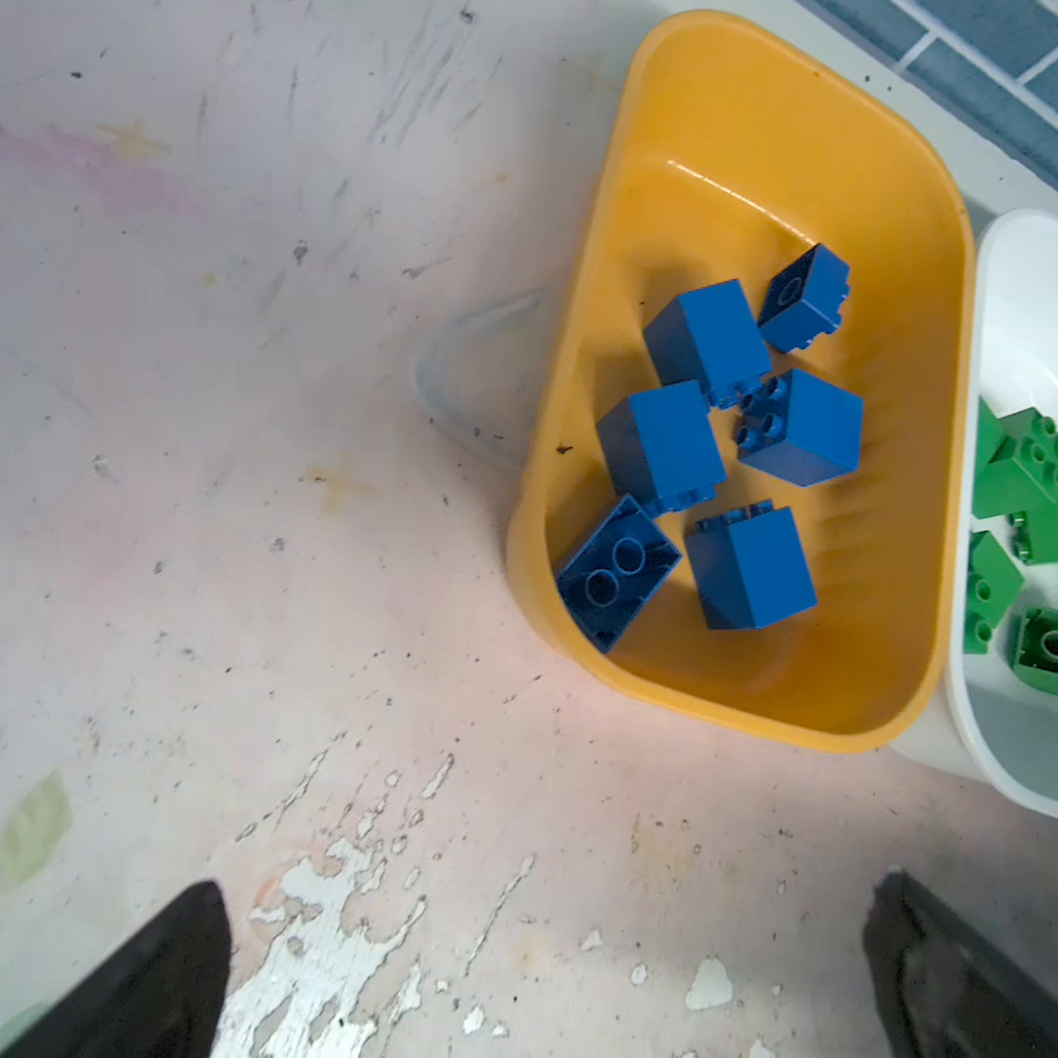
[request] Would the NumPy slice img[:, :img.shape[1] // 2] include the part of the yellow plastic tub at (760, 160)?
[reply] no
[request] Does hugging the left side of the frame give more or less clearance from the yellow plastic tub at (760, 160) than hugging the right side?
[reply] more
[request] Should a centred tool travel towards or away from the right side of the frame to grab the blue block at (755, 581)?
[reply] towards
